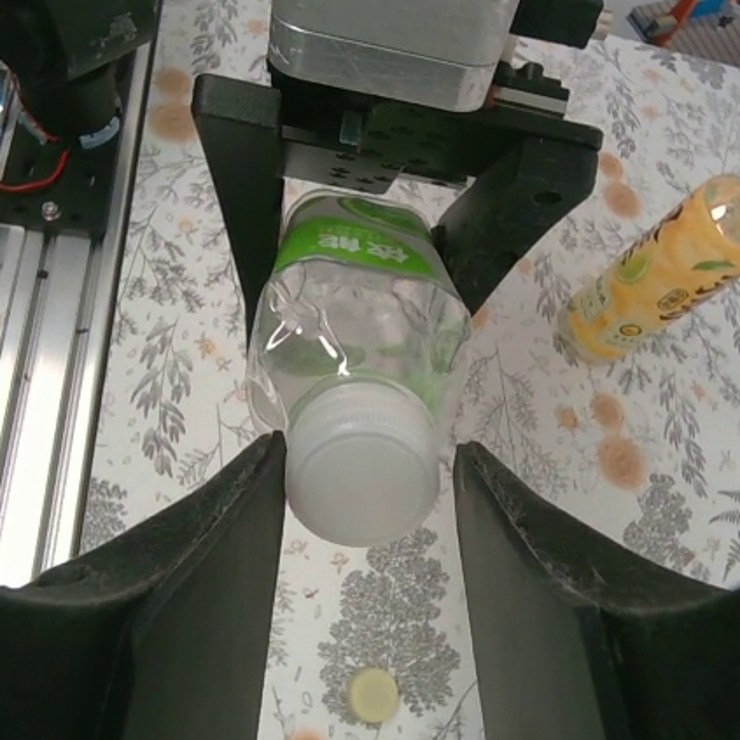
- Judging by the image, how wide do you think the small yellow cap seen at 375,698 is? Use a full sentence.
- The small yellow cap seen at 375,698 has a width of 3.0 cm.
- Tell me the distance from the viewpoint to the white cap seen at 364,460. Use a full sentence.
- From where the picture was taken, the white cap seen at 364,460 is about 14.0 cm away.
